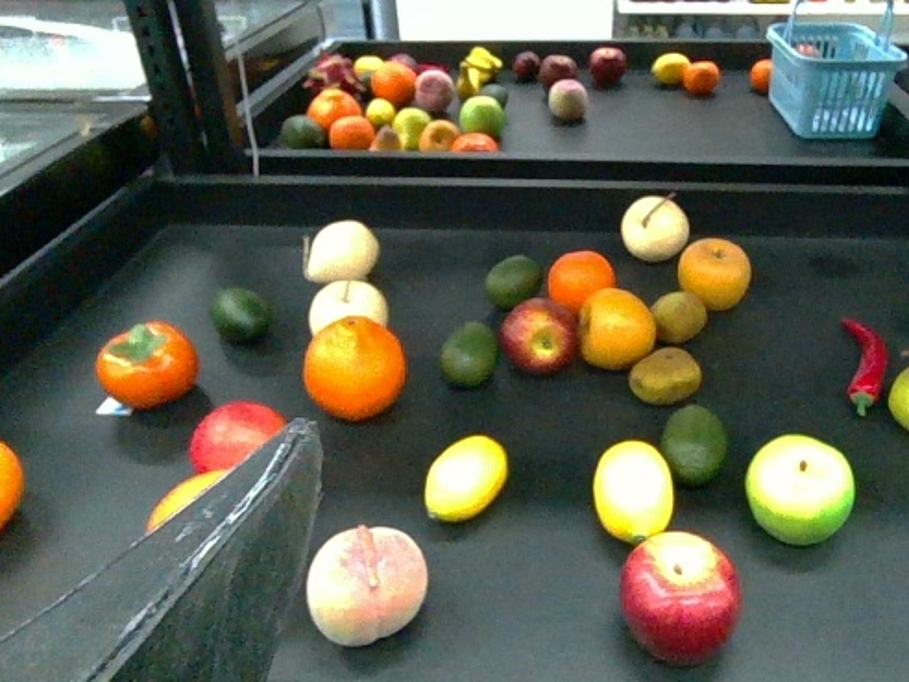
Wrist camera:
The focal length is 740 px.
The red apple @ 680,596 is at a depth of 48.6cm.
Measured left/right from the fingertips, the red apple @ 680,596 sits 7.5cm right.
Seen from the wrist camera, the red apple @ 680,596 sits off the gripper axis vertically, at 35.2cm down.
